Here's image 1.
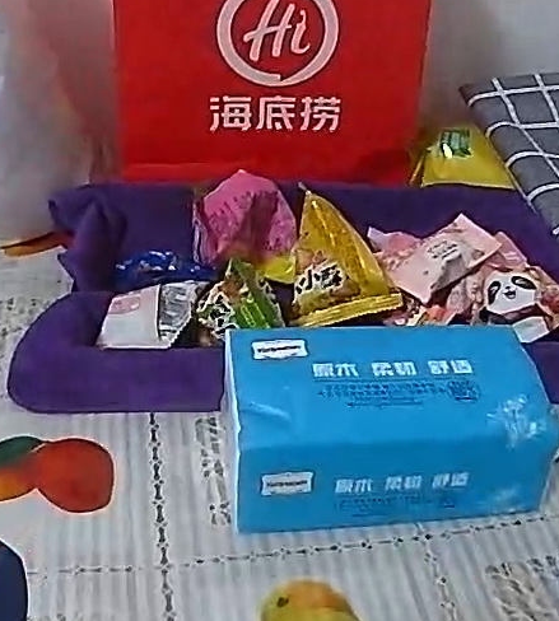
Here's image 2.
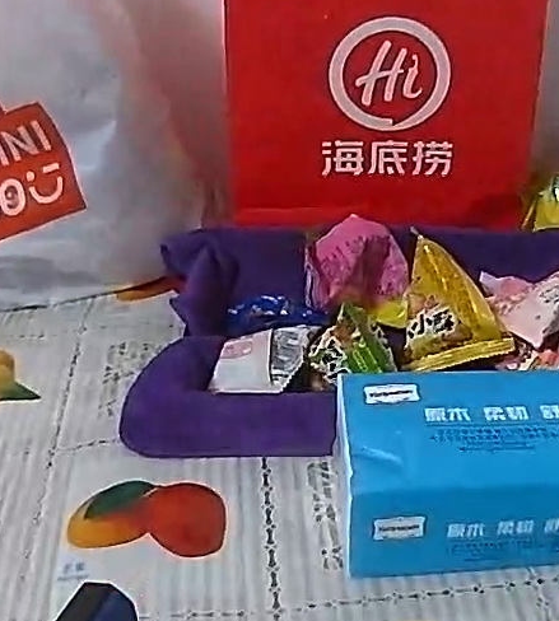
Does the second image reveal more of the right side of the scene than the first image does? No
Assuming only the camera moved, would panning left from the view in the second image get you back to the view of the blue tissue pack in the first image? No
